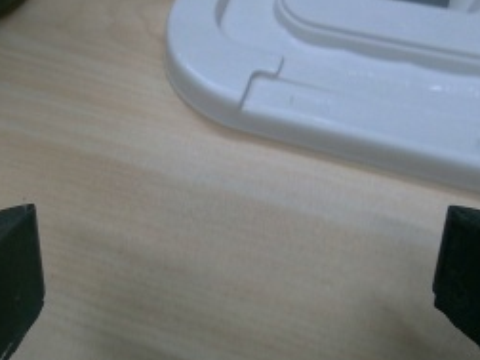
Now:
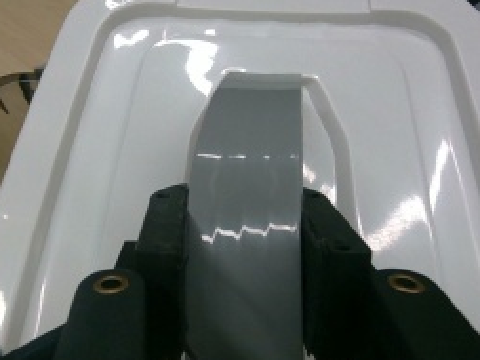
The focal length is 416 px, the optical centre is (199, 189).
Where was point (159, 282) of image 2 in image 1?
on the gripper
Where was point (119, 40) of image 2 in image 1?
out of view
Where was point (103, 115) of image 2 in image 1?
out of view
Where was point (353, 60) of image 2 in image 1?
out of view
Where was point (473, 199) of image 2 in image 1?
out of view
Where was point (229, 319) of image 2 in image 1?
out of view
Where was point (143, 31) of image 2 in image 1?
out of view
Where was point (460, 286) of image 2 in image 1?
out of view
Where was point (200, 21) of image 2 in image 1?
out of view
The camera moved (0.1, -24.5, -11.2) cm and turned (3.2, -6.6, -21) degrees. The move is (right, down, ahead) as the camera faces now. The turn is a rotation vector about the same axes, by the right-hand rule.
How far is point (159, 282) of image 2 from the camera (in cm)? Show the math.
In image 1: it moves with the camera, so can't triangulate
Depth by eye ~ 7.3 cm
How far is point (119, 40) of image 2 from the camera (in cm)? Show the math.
In image 1: out of view, so can't triangulate
Depth by eye ~ 17.3 cm
